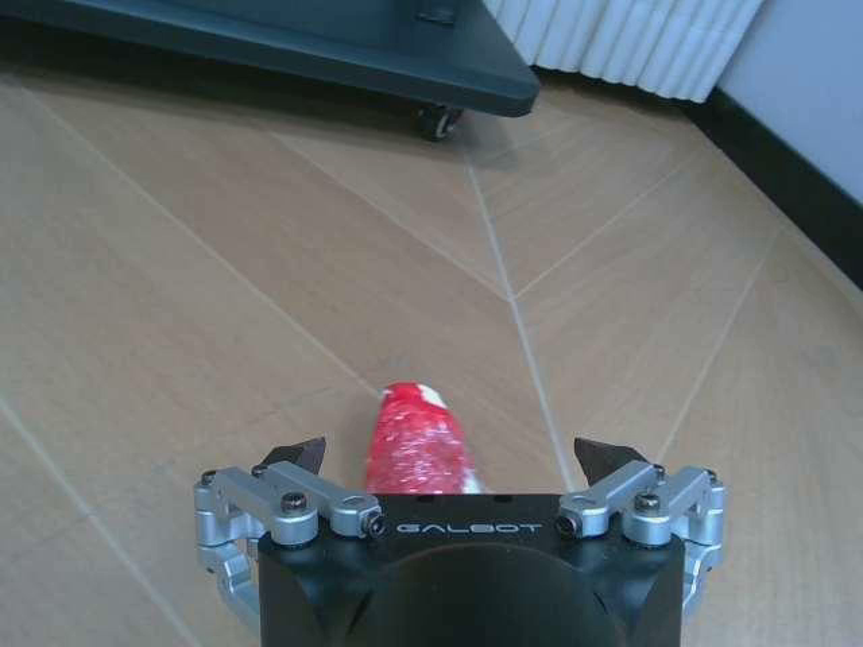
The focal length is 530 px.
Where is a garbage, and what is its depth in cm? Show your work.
Position in the image: (420, 442)
Endpoints: (371, 438), (464, 438)
Span in pixels = 464 − 371 = 93 px
True span ≈ 4.6 cm
Distance = focal length × true span ÷ span in pixels = 530 × 4.6 ÷ 93 = 26.2 cm
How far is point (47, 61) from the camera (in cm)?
47.5
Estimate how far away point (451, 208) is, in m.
0.491
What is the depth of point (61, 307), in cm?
29.8
